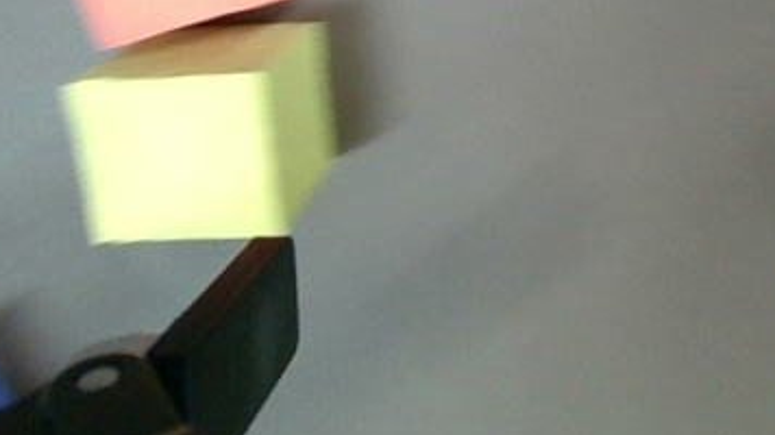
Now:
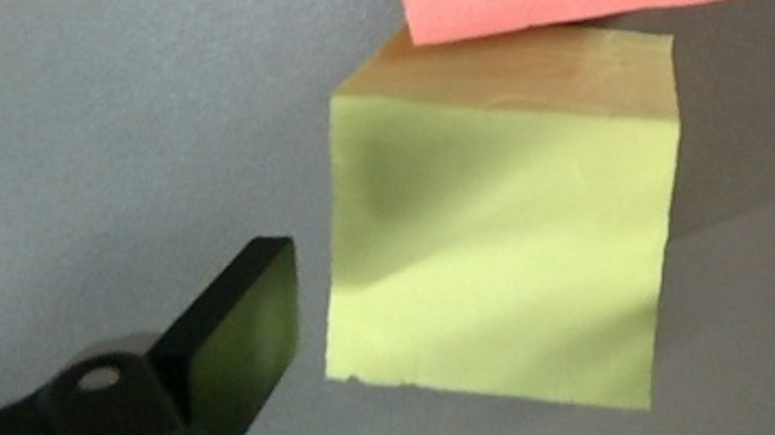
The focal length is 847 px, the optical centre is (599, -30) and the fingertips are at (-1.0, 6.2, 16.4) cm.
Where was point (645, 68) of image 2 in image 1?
[276, 44]
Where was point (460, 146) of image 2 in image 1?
[147, 101]
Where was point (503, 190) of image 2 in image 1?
[177, 121]
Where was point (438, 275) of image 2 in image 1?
[155, 173]
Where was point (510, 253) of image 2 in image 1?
[190, 156]
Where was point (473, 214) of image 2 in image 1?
[167, 136]
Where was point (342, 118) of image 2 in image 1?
[75, 95]
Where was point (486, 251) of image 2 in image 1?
[179, 156]
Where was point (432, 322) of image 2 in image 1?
[155, 201]
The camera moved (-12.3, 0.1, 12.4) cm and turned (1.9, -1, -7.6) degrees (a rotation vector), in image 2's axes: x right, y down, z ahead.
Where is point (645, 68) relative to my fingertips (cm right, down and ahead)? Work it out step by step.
Same point in image 1: (276, 44)
Lens distortion: small
Corrected for the turn = (276, 44) rotated by (-1.9, 1, 7.6) degrees = (283, 29)
Parallax in x = 283 − 645 = -362 px
Pixels from centre = 283 − 599 = -316 px
Depth = (focal length × move right − pixels from centre × move ahead) ÷ parallax = (847 × (-12.3) − (-316) × 12.4) ÷ (-362) = (-10418.1 − (-3918.4)) ÷ (-362) = -6499.7 ÷ (-362) = 18.0 cm
Right of the camera = (x − centre x) × depth ÷ focal length = (645 − 599) × 18.0 ÷ 847 = 1.0 cm
Down from the camera = (y − centre y) × depth ÷ focal length = (68 − (-30)) × 18.0 ÷ 847 = 2.1 cm
From the fingertips = (right, down, depth) − fingertips = (1.0, 2.1, 18.0) − (-1.0, 6.2, 16.4) = (2.0, -4.1, 1.6) cm
Would closing now pinch that exact spot? no
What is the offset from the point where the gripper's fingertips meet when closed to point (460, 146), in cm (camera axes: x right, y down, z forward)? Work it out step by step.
Same point in image 1: (147, 101)
Lens distortion: small
Corrected for the turn = (147, 101) rotated by (-1.9, 1, 7.6) degrees = (149, 69)
Parallax in x = 149 − 460 = -311 px
Pixels from centre = 149 − 599 = -450 px
Depth = (focal length × move right − pixels from centre × move ahead) ÷ parallax = (847 × (-12.3) − (-450) × 12.4) ÷ (-311) = (-10418.1 − (-5580)) ÷ (-311) = -4838.1 ÷ (-311) = 15.6 cm
Right of the camera = (x − centre x) × depth ÷ focal length = (460 − 599) × 15.6 ÷ 847 = -2.6 cm
Down from the camera = (y − centre y) × depth ÷ focal length = (146 − (-30)) × 15.6 ÷ 847 = 3.2 cm
From the fingertips = (right, down, depth) − fingertips = (-2.6, 3.2, 15.6) − (-1.0, 6.2, 16.4) = (-1.6, -3.0, -0.8) cm
Would closing now pinch that exact spot? no
